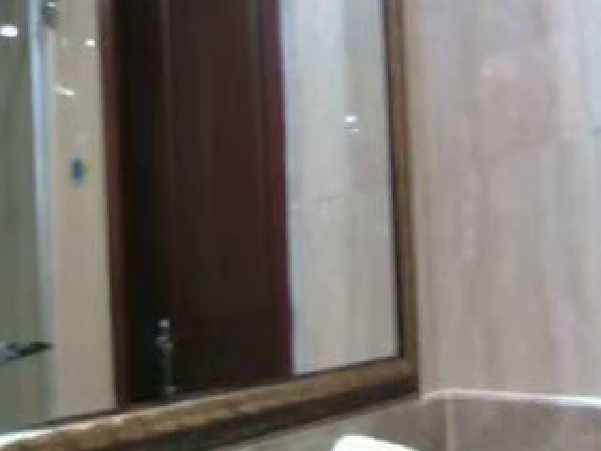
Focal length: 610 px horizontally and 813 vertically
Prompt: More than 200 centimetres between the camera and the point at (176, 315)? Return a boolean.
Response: false

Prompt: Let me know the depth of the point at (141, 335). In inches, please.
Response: approximately 59.1 inches

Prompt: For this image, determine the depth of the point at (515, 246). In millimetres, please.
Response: approximately 893 millimetres

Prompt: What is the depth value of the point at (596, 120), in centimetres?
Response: approximately 82.6 centimetres

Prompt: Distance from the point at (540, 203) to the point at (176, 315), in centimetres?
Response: approximately 84.2 centimetres

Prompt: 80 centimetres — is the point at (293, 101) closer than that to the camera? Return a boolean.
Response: false

